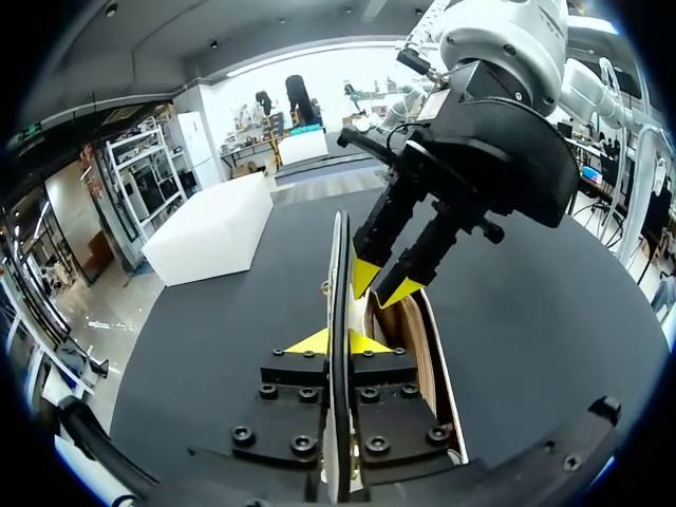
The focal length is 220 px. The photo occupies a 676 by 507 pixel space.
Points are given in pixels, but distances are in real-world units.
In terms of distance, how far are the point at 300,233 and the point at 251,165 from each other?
5145mm

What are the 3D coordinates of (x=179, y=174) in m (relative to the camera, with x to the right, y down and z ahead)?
(-3.164, -1.539, 3.451)

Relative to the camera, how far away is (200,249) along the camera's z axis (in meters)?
0.470

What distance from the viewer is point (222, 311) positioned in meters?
0.422

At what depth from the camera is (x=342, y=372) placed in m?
0.081

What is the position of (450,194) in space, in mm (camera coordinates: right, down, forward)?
(68, -34, 120)

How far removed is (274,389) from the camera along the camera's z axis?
6.6 cm

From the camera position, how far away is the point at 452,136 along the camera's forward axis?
0.281 feet

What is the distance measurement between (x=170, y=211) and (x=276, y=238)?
3782mm

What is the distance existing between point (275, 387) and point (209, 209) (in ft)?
1.891

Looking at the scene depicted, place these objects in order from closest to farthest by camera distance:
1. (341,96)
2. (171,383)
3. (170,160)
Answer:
(171,383), (170,160), (341,96)

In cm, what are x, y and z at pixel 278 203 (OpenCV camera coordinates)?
(-23.5, -19.3, 85.5)

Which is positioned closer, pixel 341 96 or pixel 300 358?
pixel 300 358

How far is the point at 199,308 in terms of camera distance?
17.16 inches

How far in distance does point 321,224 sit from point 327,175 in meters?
0.666

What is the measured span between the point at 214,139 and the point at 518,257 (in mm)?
6027

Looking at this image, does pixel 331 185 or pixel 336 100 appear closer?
pixel 331 185

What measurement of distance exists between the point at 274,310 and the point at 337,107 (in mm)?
5394

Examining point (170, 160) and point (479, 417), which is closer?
point (479, 417)

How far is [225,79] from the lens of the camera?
3810mm

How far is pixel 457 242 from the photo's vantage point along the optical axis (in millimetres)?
465

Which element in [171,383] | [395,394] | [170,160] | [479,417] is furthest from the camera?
[170,160]

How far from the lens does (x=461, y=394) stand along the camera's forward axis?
216 millimetres
